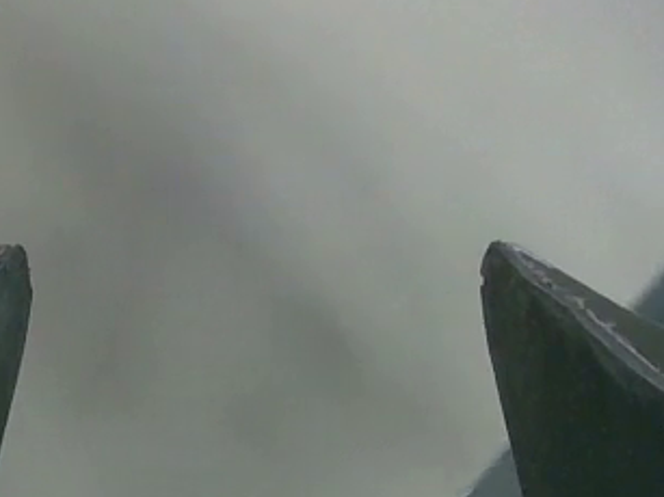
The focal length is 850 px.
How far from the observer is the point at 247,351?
0.674 feet

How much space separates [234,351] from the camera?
0.205 m

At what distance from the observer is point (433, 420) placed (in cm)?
21.6

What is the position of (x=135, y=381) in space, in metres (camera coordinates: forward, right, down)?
(0.198, -0.046, 0.031)

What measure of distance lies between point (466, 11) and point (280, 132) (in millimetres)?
63

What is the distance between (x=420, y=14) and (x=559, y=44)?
1.59 inches

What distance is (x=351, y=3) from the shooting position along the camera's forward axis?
22.2cm

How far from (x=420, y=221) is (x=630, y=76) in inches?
2.99

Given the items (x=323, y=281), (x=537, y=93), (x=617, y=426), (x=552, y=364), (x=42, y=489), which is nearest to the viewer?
(x=617, y=426)

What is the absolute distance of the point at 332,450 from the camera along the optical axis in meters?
0.208

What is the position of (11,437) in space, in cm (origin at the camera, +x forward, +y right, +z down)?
(19.0, -7.2, 4.3)

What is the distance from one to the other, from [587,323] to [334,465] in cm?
11.1

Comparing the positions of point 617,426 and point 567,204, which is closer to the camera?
point 617,426

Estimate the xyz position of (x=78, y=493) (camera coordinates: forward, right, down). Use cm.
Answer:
(19.2, -5.7, 5.5)

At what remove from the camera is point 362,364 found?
0.697 feet

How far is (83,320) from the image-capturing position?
0.196m

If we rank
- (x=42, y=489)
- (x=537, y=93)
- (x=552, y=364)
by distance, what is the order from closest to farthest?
(x=552, y=364) → (x=42, y=489) → (x=537, y=93)

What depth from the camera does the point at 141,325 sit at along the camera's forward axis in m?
0.199

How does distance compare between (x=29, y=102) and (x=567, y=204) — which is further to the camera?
(x=567, y=204)

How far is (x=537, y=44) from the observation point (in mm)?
234

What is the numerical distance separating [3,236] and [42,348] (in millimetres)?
28

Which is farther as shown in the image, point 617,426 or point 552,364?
point 552,364
